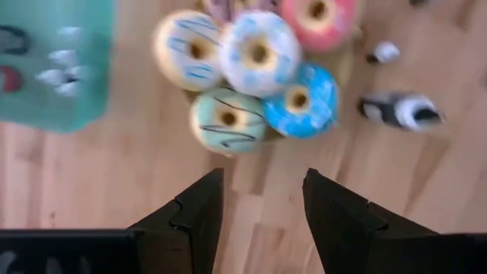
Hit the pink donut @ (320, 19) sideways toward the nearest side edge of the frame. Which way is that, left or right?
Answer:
right
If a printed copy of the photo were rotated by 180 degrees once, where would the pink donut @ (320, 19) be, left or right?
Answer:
left
